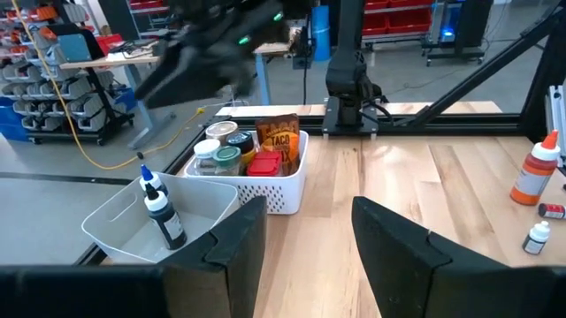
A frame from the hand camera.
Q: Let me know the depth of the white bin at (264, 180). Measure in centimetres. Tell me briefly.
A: Somewhere near 43 cm.
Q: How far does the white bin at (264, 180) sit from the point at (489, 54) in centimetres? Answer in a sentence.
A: The distance is about 413 cm.
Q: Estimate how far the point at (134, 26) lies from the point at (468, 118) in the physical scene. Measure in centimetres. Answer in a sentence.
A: I'd say 546 cm.
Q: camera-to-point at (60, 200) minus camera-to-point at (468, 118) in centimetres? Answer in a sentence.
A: The gap is 145 cm.
